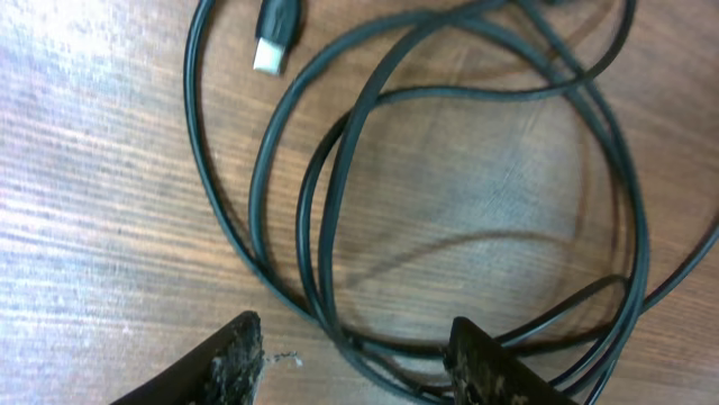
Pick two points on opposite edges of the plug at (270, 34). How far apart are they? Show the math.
Physical size ~ 1.1 cm
Opposite edges: (256, 33), (295, 38)
Apparent size = sqrt((295 - 256)**2 + (38 - 33)**2) = 39 px
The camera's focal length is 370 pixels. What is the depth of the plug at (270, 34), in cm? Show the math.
Distance = focal length * physical size / apparent size = 370 * 1.1 / 39 = 10.4 cm
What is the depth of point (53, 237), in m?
0.105
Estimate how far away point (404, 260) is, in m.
0.138
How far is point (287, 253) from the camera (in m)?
0.125
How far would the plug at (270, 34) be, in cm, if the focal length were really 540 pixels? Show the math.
Distance = focal length * physical size / apparent size = 540 * 1.1 / 39 = 15.2 cm
